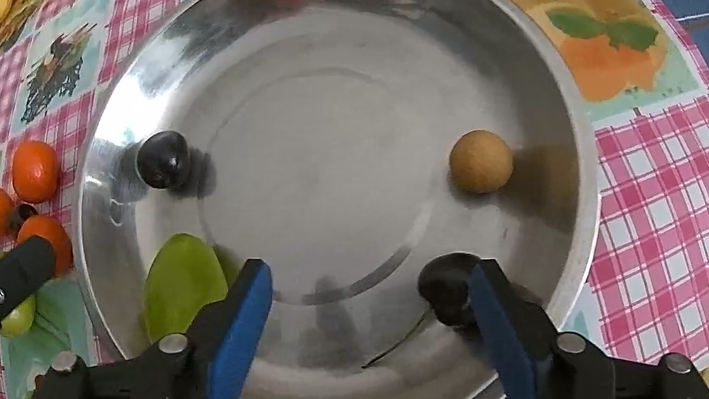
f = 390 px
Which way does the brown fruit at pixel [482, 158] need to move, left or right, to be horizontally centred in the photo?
left
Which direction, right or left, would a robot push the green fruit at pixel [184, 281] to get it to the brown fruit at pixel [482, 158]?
right
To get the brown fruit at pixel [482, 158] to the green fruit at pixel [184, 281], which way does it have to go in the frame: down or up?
down
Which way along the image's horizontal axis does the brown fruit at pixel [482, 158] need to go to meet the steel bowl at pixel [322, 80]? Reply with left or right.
left
